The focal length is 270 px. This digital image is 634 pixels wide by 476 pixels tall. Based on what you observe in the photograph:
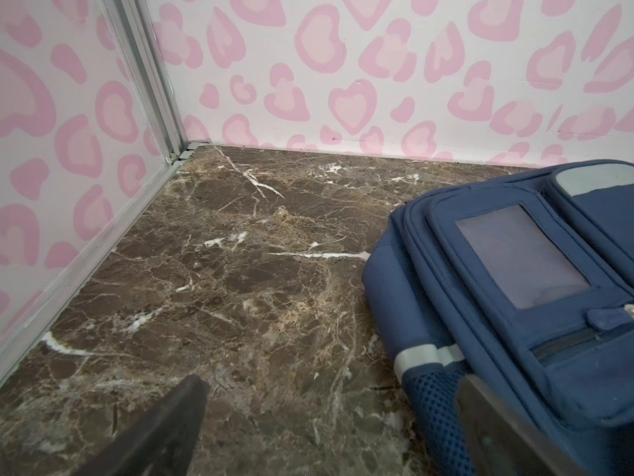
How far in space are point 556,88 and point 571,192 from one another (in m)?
0.23

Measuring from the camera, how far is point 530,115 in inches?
15.22

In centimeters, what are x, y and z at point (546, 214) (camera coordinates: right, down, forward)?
(20.5, -1.9, 22.6)

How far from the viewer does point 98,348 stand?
20.7cm

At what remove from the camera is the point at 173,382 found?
19.0 centimetres

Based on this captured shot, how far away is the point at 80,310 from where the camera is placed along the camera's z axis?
23.0 cm

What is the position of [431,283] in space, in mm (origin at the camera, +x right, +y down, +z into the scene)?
(82, 30, 186)

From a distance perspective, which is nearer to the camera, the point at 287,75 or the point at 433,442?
the point at 433,442

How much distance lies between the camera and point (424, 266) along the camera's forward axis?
0.19 metres

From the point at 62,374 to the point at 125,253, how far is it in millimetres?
110

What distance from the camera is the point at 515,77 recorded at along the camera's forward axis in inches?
14.14

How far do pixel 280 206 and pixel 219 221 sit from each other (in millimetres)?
70

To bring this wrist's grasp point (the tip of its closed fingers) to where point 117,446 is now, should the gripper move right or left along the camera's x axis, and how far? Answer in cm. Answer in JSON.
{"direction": "left", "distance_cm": 5.2}

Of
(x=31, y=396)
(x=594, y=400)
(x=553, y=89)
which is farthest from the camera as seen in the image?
(x=553, y=89)

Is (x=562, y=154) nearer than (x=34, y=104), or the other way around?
(x=34, y=104)

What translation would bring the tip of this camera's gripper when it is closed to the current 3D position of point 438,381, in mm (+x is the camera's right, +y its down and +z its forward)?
(65, 25, 53)

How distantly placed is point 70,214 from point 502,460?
1.381 feet

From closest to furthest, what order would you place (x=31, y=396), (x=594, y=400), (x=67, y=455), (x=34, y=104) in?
1. (x=594, y=400)
2. (x=67, y=455)
3. (x=31, y=396)
4. (x=34, y=104)

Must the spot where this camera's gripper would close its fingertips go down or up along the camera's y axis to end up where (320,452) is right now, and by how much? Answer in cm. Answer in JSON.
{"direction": "down", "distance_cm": 7.1}

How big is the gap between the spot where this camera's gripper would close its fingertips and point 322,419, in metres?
0.10

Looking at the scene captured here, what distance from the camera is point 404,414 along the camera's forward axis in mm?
174

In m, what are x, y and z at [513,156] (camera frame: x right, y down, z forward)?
(0.329, -0.127, 0.427)

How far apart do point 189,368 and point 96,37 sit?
14.82 inches

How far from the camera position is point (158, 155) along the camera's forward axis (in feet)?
1.49

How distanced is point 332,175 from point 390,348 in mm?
251

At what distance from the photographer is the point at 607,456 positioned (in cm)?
12.0

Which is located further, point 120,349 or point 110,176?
point 110,176
